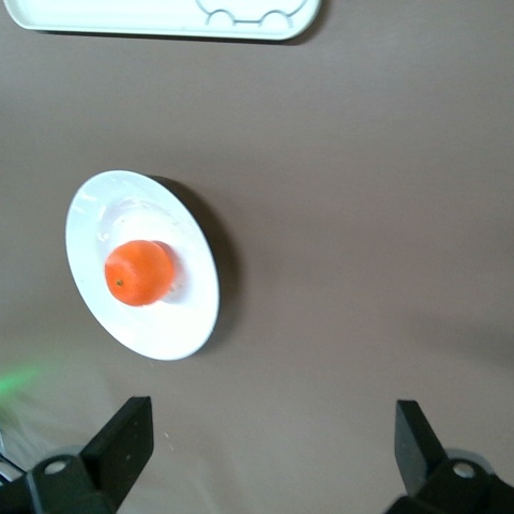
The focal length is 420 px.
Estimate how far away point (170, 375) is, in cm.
55.1
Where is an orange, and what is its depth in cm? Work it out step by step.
Pixel: (138, 268)
Edges: (139, 240), (139, 305)
Apparent span = 305 - 240 = 65 px
True span ≈ 7.1 cm
Distance from the camera = focal length · true span / apparent span = 420 · 7.1 / 65 = 45.9 cm
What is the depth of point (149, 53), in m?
0.415
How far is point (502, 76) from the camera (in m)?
0.299
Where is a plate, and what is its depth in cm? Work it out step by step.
Pixel: (120, 208)
Edges: (97, 174), (187, 354)
Apparent span = √((187 - 97)² + (354 - 174)²) = 201 px
True span ≈ 22.1 cm
Distance from the camera = focal length · true span / apparent span = 420 · 22.1 / 201 = 46.2 cm
